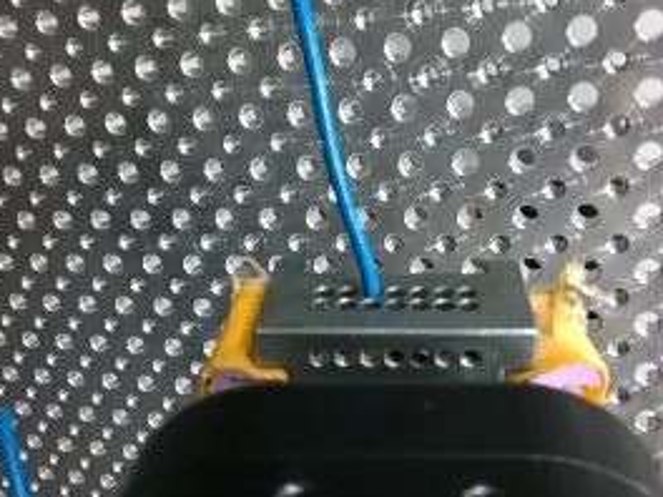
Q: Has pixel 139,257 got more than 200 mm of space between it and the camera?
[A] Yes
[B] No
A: A
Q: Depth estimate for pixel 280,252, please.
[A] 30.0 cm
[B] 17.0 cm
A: A
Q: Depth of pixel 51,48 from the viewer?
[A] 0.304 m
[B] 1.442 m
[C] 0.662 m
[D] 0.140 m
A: A
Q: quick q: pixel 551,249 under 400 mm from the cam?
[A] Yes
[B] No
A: A
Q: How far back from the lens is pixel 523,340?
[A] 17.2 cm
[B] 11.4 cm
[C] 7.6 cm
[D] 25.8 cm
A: B
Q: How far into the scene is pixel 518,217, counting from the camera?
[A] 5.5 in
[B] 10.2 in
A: B
